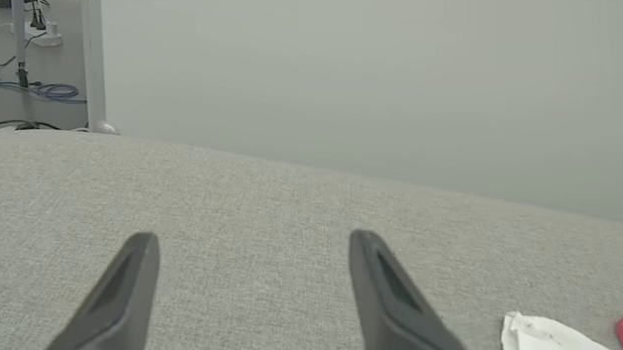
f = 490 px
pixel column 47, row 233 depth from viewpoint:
29 cm.
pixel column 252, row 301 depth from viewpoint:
27 cm.
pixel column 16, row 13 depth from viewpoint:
134 cm.
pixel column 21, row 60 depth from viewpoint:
141 cm.
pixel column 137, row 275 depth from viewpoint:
8 cm.
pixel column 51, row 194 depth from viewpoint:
33 cm.
